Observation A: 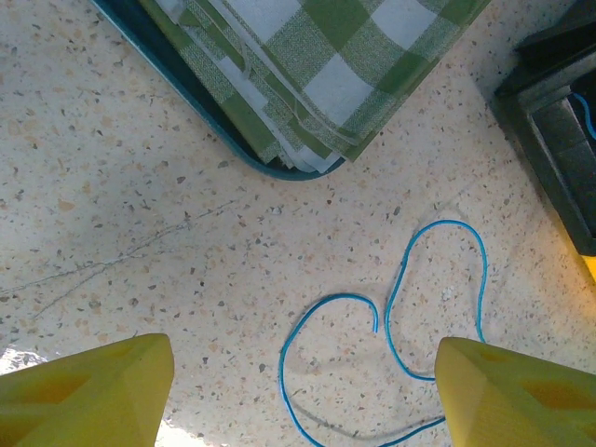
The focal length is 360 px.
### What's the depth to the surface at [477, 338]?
22.9 centimetres

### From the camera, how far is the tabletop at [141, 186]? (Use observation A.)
14.4 centimetres

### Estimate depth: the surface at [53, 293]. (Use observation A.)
13.5 centimetres

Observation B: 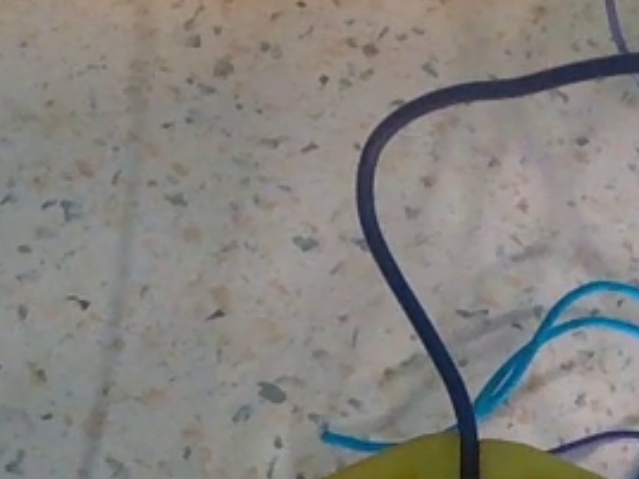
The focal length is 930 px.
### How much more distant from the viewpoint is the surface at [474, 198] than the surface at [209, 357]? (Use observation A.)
5.3 centimetres

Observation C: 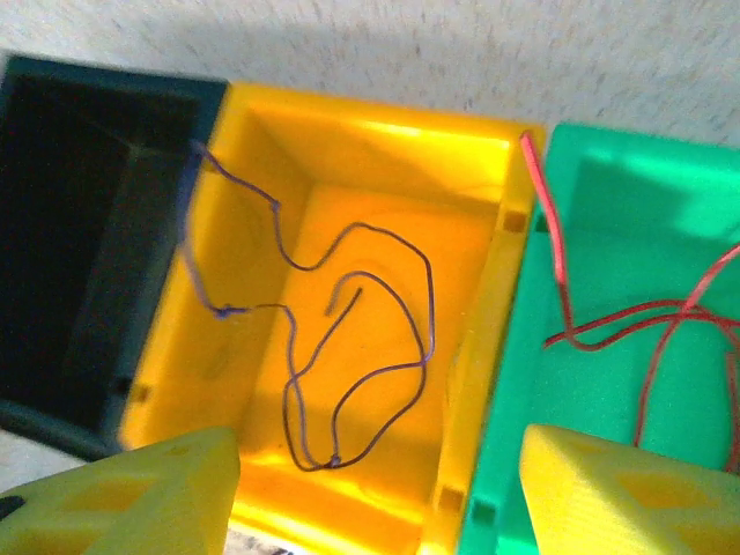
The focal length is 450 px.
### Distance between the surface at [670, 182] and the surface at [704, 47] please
12.5 centimetres

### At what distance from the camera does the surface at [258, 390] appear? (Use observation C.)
23.0 centimetres

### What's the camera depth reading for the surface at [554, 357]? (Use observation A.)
26.3 centimetres

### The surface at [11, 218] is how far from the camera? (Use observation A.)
12.8 centimetres

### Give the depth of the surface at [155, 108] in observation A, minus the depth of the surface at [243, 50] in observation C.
-13.0 centimetres

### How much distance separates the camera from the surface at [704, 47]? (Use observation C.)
21.5 centimetres

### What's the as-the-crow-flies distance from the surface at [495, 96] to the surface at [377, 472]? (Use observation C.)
19.7 centimetres

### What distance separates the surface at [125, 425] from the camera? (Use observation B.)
15.4 centimetres

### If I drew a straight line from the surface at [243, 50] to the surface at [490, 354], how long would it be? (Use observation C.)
24.0 centimetres

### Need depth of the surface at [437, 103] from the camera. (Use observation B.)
18.0 centimetres

